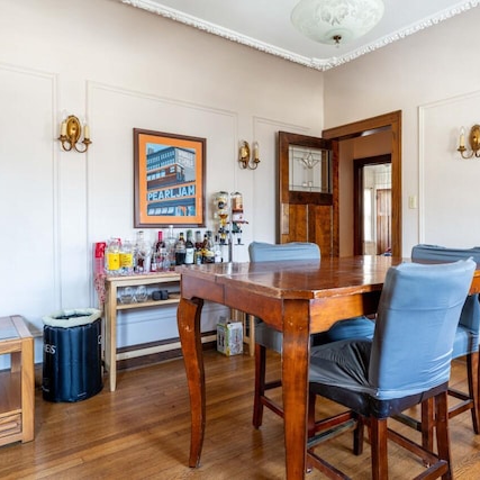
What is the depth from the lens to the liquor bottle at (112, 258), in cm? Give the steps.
Edges: (112, 238), (112, 273)
Physical size across the view ≈ 24.7 cm
Size in the image = 273 - 238 = 35 px
Focal length ≈ 400 px
Depth = focal length × physical size / size in the image = 400 × 24.7 / 35 = 282.3 cm
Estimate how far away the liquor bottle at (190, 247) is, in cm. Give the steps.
Edges: (190, 229), (189, 264)
Physical size across the view ≈ 27.6 cm
Size in the image = √((190 - 189)² + (264 - 229)²) = 35 px
Depth = focal length × physical size / size in the image = 400 × 27.6 / 35 = 315.4 cm
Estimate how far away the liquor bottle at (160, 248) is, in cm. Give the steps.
Edges: (159, 230), (158, 271)
Physical size across the view ≈ 32.3 cm
Size in the image = √((159 - 158)² + (271 - 230)²) = 41 px
Depth = focal length × physical size / size in the image = 400 × 32.3 / 41 = 315.1 cm
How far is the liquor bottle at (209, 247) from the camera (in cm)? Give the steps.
Edges: (206, 231), (209, 263)
Physical size across the view ≈ 26.7 cm
Size in the image = √((209 - 206)² + (263 - 231)²) = 32 px
Depth = focal length × physical size / size in the image = 400 × 26.7 / 32 = 333.8 cm
